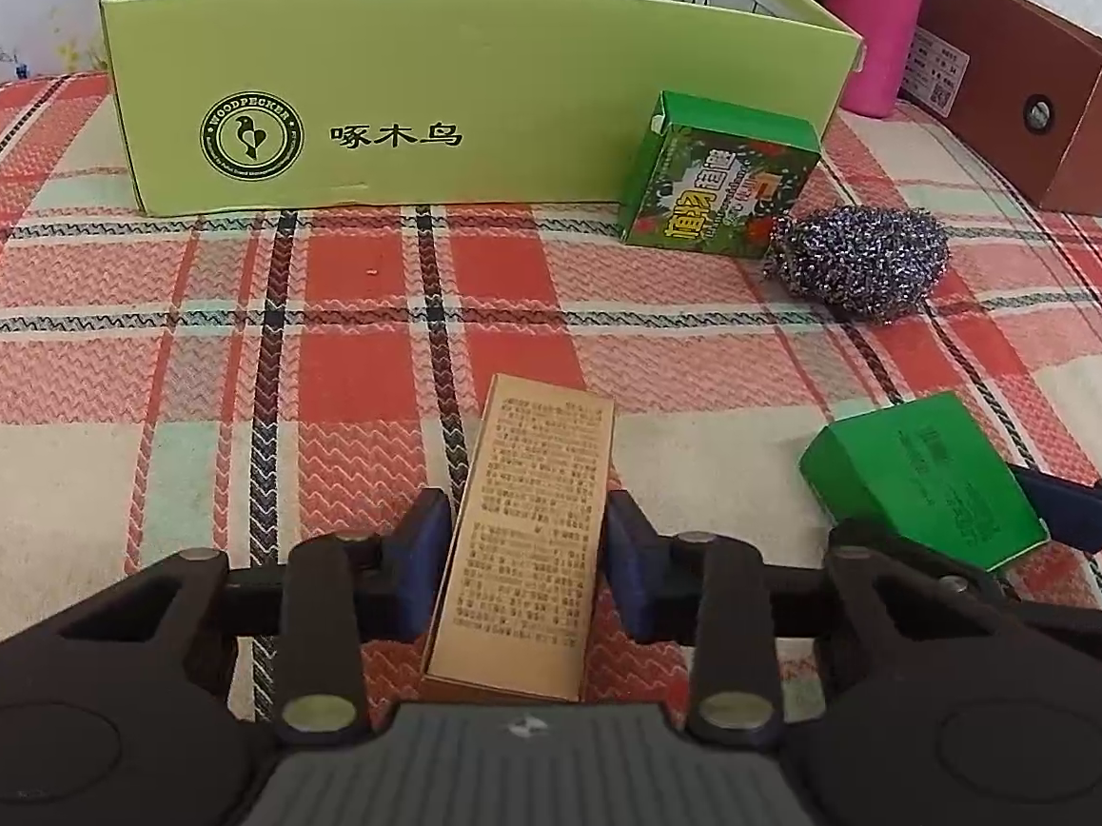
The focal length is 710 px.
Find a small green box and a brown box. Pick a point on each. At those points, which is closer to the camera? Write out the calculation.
Small green box: at (713, 173), depth: about 23.9 cm
Brown box: at (517, 590), depth: about 12.3 cm
Comparison: 12.3 < 23.9
Closer to the camera: brown box
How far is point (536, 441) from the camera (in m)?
0.149
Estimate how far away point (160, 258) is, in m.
0.218
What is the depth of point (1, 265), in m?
0.203
